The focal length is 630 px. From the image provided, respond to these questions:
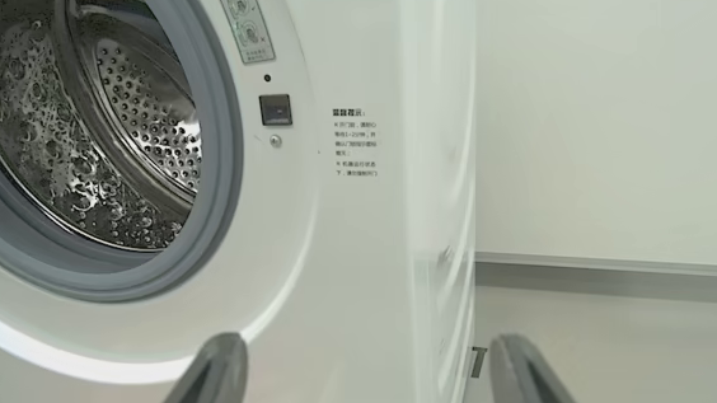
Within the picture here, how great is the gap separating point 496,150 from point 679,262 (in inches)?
14.14

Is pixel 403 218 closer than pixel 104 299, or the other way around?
pixel 403 218

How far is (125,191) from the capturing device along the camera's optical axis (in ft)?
2.946

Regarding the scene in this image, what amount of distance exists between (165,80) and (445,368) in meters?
0.528

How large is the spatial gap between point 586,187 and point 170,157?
0.657 metres

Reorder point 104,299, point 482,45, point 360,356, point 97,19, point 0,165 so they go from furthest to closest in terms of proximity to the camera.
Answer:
point 482,45 > point 97,19 > point 0,165 > point 104,299 > point 360,356

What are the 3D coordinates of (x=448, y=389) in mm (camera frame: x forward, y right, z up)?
(692, 101, -212)

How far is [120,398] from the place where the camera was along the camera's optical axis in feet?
1.888

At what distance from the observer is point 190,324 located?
0.549 meters

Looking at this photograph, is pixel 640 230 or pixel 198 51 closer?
pixel 198 51

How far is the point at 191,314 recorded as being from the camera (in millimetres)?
545

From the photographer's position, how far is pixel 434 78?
0.533 m

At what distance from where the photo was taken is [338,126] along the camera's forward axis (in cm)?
43.7

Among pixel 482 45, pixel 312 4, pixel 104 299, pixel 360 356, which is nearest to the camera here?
pixel 312 4

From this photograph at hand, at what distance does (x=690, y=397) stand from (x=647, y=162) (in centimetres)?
37.5

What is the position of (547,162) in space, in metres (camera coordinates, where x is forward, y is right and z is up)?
(1.062, 0.303, 0.062)

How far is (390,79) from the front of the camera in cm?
42.2

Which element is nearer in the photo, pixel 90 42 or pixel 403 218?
pixel 403 218

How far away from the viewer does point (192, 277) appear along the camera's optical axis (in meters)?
0.531

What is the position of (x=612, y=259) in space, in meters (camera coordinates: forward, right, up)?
(1.081, 0.431, -0.099)

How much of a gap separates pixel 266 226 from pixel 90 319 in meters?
0.218

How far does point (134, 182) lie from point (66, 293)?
368 millimetres

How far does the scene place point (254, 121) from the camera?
470mm
